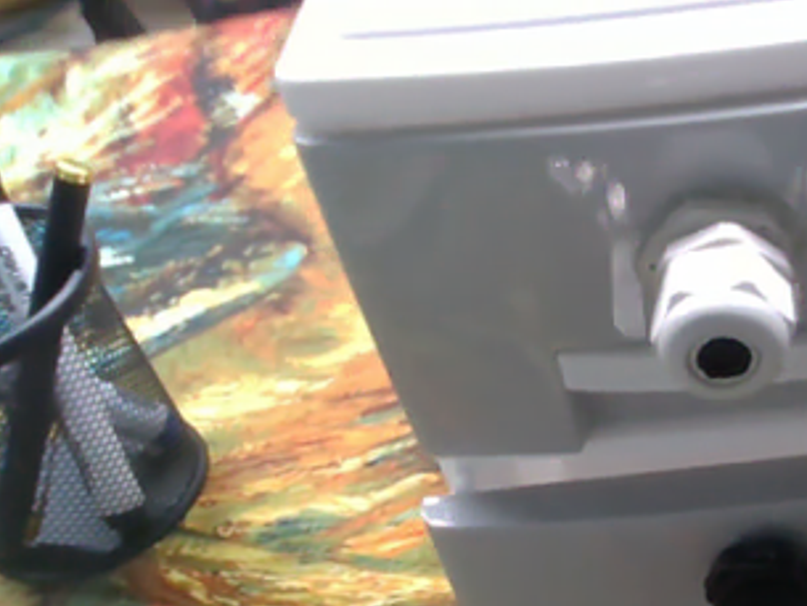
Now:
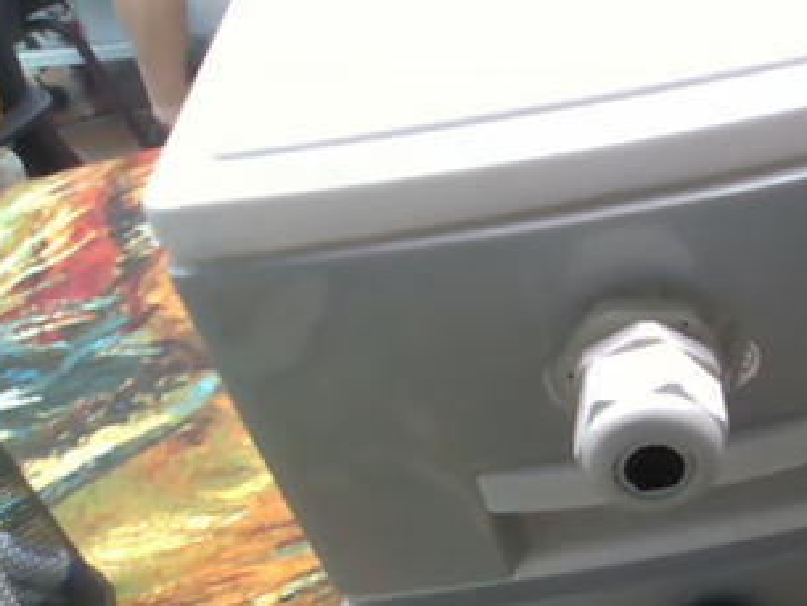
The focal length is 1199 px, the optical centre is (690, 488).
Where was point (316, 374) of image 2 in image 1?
[447, 241]
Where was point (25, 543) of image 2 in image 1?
[127, 395]
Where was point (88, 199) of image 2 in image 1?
[174, 66]
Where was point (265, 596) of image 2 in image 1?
[351, 460]
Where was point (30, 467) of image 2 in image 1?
[128, 323]
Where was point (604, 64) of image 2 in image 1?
out of view
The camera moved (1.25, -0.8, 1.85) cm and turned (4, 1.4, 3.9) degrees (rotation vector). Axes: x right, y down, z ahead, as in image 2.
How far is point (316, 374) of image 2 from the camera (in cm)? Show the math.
Match in image 1: (447, 241)
Lens distortion: small
With the camera's turn undone = (447, 241) rotated by (-4, -1.4, -3.9) degrees = (406, 344)
Shift in x = 406 - 316 = 90 px
Pixels from centre = 406 - 690 = -284 px
Depth = (focal length * move right - pixels from centre * move ahead) / shift = (1199 * 1.25 - (-284) * 1.85) / 90 = (1498.75 - (-525.4)) / 90 = 2024.15 / 90 = 22.5 cm
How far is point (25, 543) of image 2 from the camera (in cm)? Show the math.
Match in image 1: (127, 395)
Lens distortion: too large to triangulate
Depth by eye ≈ 41.5 cm
